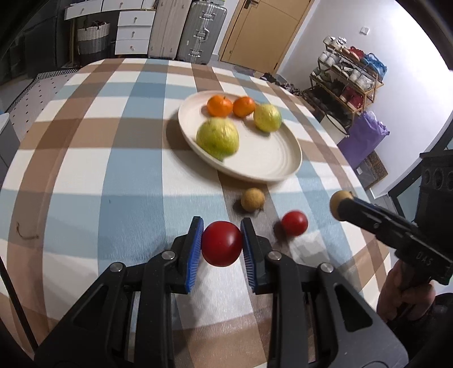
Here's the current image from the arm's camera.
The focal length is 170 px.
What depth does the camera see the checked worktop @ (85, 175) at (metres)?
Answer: 0.144
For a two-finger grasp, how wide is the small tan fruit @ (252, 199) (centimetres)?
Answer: 2.7
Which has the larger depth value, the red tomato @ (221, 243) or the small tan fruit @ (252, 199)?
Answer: small tan fruit
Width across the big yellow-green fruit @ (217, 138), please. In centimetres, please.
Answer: 4.9
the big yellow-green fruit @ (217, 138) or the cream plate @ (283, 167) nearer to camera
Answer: big yellow-green fruit
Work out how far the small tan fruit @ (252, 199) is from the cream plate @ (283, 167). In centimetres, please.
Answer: 10.3
